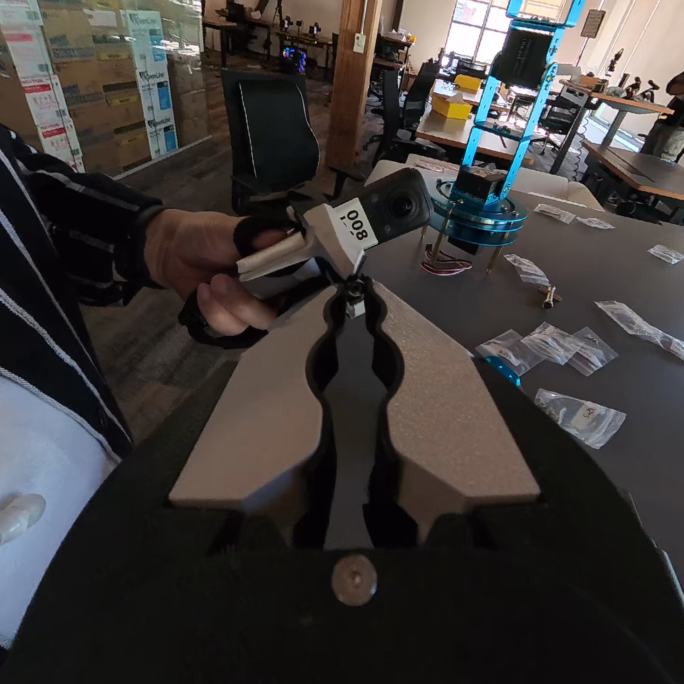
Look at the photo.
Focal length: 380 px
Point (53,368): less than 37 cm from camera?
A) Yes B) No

A

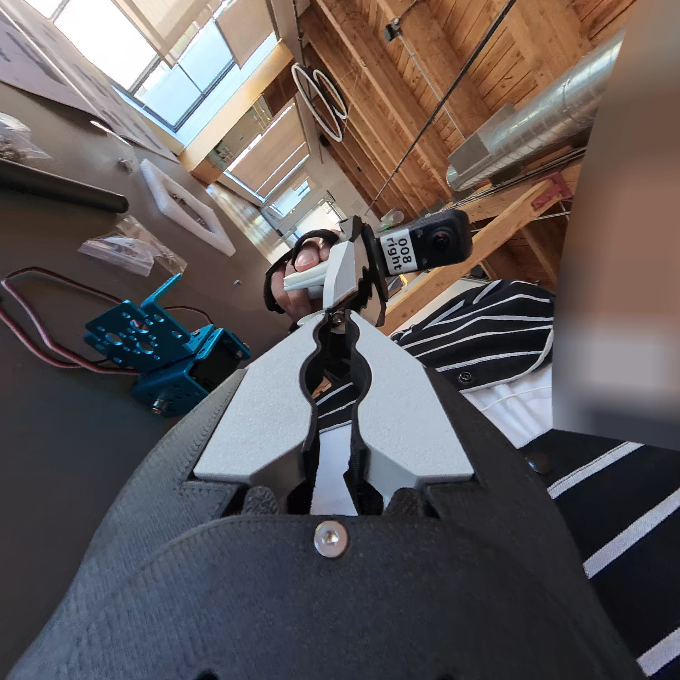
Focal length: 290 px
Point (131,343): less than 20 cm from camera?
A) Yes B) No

A

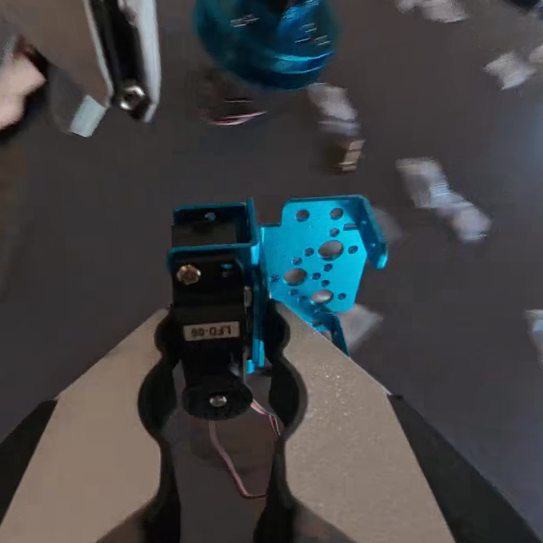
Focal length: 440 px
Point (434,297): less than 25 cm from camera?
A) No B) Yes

A

